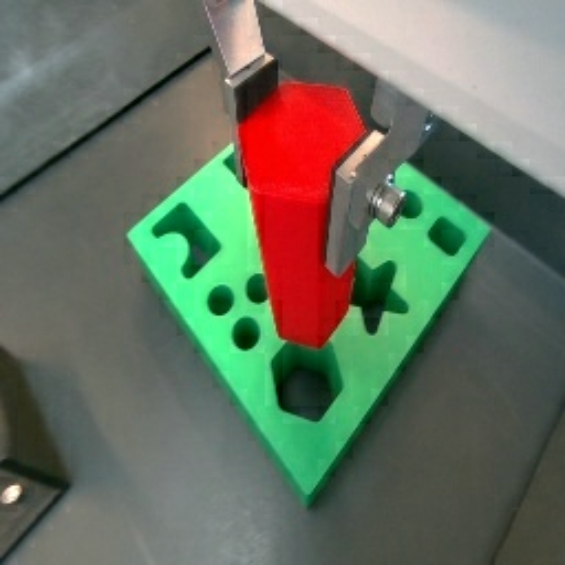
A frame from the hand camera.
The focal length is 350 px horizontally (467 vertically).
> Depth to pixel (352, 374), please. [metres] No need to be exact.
0.25 metres
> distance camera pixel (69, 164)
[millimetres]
430 millimetres
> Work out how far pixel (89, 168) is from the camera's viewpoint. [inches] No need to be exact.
17 inches
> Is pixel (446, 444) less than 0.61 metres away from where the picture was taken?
yes
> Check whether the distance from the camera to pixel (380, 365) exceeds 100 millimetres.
yes
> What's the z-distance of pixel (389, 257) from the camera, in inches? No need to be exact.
11 inches
